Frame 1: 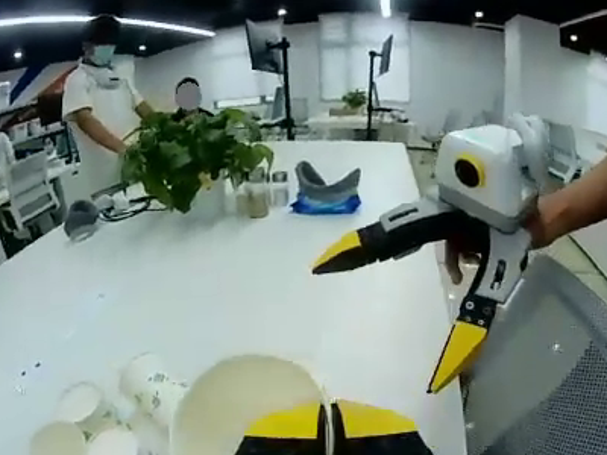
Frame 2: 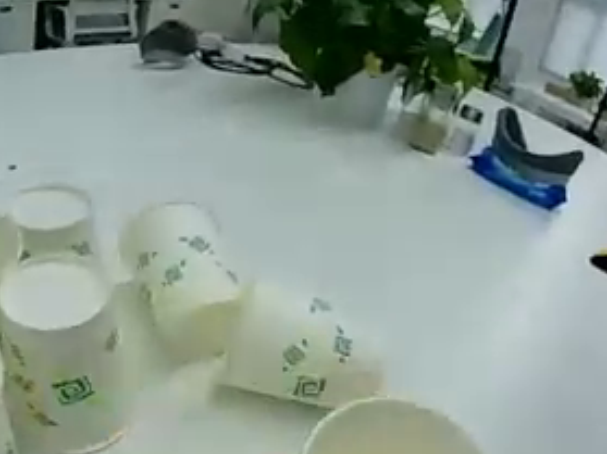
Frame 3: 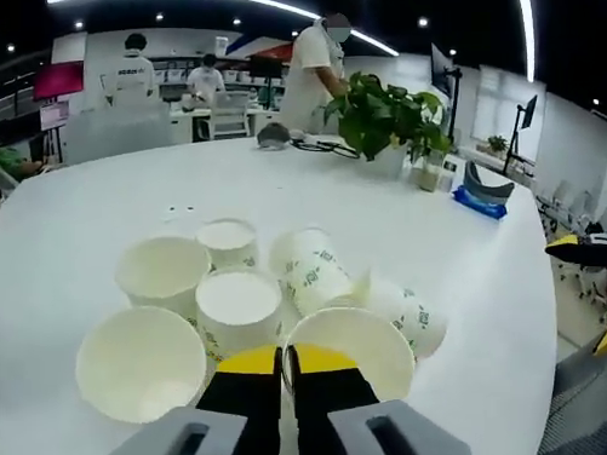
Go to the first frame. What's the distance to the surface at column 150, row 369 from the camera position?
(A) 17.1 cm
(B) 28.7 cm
B

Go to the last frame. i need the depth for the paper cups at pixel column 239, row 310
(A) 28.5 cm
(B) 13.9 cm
B

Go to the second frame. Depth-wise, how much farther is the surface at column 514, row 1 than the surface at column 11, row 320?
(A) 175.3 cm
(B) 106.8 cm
A

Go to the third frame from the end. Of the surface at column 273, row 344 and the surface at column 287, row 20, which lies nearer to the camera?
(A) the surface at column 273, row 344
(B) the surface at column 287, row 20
A

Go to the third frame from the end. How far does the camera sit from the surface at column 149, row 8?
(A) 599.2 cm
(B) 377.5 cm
B

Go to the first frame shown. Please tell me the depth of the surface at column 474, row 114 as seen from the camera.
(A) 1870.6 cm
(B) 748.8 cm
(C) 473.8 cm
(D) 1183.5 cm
C

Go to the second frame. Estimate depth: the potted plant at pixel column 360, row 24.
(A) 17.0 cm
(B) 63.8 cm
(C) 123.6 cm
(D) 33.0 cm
B

